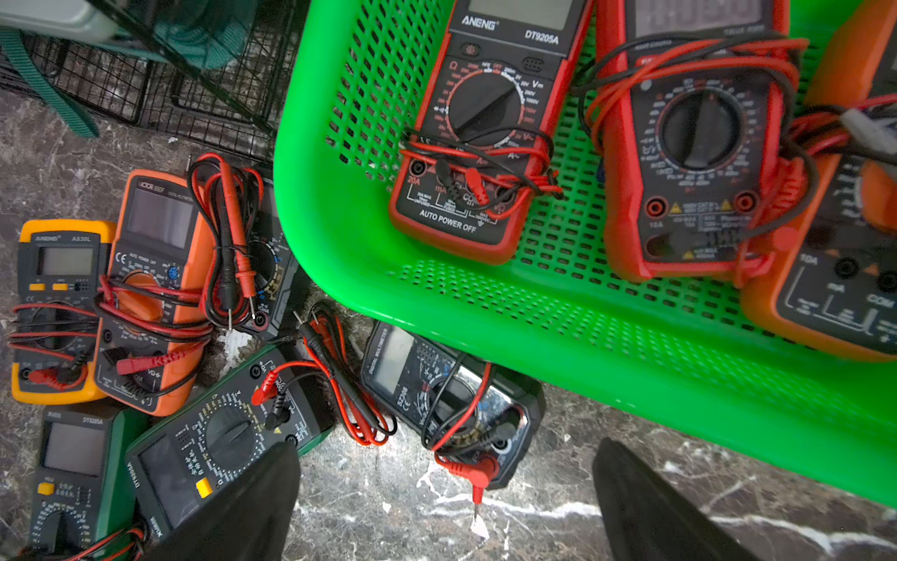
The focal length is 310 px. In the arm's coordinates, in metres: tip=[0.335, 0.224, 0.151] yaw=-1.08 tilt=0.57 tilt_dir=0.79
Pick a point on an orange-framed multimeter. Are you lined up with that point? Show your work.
Orange-framed multimeter: at (808, 314)
Where the gripper would land: (474, 391)
Offset right in the image ≈ 0.173 m
Offset up in the image ≈ 0.041 m
Image right, in the arm's axes = (cos(yaw), sin(yaw)) = (cos(-1.08), sin(-1.08)) = (0.471, -0.882)
Image up, in the arm's axes = (-sin(yaw), cos(yaw)) = (0.882, 0.471)
Move = offset right × image right + offset up × image up = 0.173 × (0.471, -0.882) + 0.041 × (0.882, 0.471) = (0.118, -0.133) m
Target = tip + move = (0.335, 0.224) + (0.118, -0.133) = (0.453, 0.091) m
Length of the move = √(0.118² + (-0.133)²) = 0.178 m
Lined up (within 0.02 m)? 0.178 ≥ 0.02, so no
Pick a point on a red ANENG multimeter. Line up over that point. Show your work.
Red ANENG multimeter: at (500, 80)
Where the gripper would land: (474, 391)
Offset right in the image ≈ 0.015 m
Offset up in the image ≈ 0.172 m
Image right, in the arm's axes = (cos(yaw), sin(yaw)) = (cos(-1.08), sin(-1.08)) = (0.471, -0.882)
Image up, in the arm's axes = (-sin(yaw), cos(yaw)) = (0.882, 0.471)
Move = offset right × image right + offset up × image up = 0.015 × (0.471, -0.882) + 0.172 × (0.882, 0.471) = (0.159, 0.068) m
Target = tip + move = (0.335, 0.224) + (0.159, 0.068) = (0.494, 0.292) m
Length of the move = √(0.159² + 0.068²) = 0.173 m
Already lined up (within 0.02 m)? 0.173 ≥ 0.02, so no
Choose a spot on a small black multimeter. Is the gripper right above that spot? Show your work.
Small black multimeter: at (406, 369)
Where the gripper would land: (474, 391)
Offset right in the image ≈ -0.046 m
Offset up in the image ≈ 0.005 m
Image right, in the arm's axes = (cos(yaw), sin(yaw)) = (cos(-1.08), sin(-1.08)) = (0.471, -0.882)
Image up, in the arm's axes = (-sin(yaw), cos(yaw)) = (0.882, 0.471)
Move = offset right × image right + offset up × image up = -0.046 × (0.471, -0.882) + 0.005 × (0.882, 0.471) = (-0.017, 0.043) m
Target = tip + move = (0.335, 0.224) + (-0.017, 0.043) = (0.318, 0.267) m
Length of the move = √((-0.017)² + 0.043²) = 0.046 m
Lined up (within 0.02 m)? 0.046 ≥ 0.02, so no
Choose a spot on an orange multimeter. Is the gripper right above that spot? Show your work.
Orange multimeter: at (154, 328)
Where the gripper would land: (474, 391)
Offset right in the image ≈ -0.228 m
Offset up in the image ≈ 0.028 m
Image right, in the arm's axes = (cos(yaw), sin(yaw)) = (cos(-1.08), sin(-1.08)) = (0.471, -0.882)
Image up, in the arm's axes = (-sin(yaw), cos(yaw)) = (0.882, 0.471)
Move = offset right × image right + offset up × image up = -0.228 × (0.471, -0.882) + 0.028 × (0.882, 0.471) = (-0.083, 0.214) m
Target = tip + move = (0.335, 0.224) + (-0.083, 0.214) = (0.252, 0.438) m
Length of the move = √((-0.083)² + 0.214²) = 0.230 m
Lined up (within 0.02 m)? 0.230 ≥ 0.02, so no
